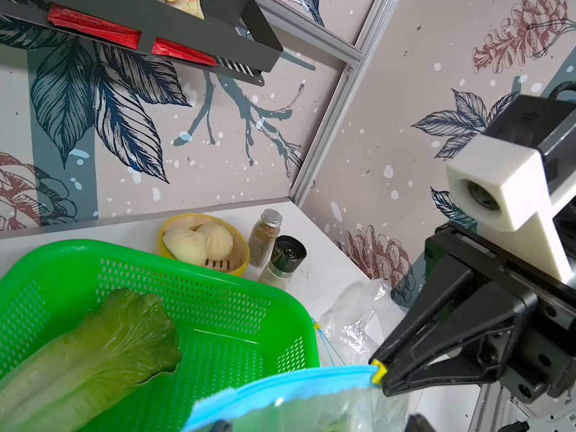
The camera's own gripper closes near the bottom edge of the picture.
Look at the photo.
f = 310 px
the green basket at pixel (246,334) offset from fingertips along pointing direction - 34.5 cm.
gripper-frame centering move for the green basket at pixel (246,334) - Left: 11.8 cm, down: 25.8 cm.
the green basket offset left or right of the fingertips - Left: 11.8 cm.
